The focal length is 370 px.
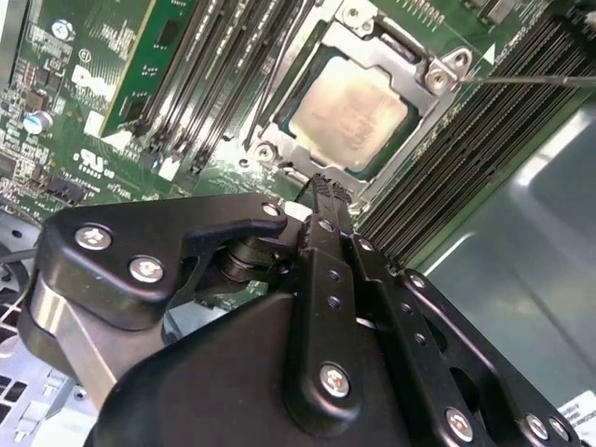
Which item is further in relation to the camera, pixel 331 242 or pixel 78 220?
pixel 331 242

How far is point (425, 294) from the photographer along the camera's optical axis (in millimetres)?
112

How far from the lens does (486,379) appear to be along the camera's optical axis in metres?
0.092

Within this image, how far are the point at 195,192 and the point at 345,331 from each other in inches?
5.49

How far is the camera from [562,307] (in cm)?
13.9

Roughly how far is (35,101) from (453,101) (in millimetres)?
190

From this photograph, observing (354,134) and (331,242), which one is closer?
(331,242)

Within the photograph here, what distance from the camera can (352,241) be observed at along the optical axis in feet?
0.419

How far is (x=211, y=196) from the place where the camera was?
0.346ft

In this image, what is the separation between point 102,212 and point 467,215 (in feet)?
0.599

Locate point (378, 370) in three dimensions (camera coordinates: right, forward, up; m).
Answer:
(0.018, 0.078, -0.032)

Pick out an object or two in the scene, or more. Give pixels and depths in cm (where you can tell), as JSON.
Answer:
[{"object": "thin wire lever", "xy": [531, 81]}, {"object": "pale beige-silver square cpu", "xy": [349, 115], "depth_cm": 16.5}, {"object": "thin silvery windowed cpu cover", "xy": [410, 70], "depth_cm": 15.8}]

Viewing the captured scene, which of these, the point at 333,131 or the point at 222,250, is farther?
the point at 333,131

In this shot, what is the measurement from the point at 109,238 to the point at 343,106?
4.75 inches

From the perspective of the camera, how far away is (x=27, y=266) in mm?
224

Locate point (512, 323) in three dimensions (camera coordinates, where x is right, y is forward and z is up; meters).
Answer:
(0.091, 0.153, -0.043)

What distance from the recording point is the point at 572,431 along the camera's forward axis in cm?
8.3

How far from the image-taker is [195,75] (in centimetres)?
16.0
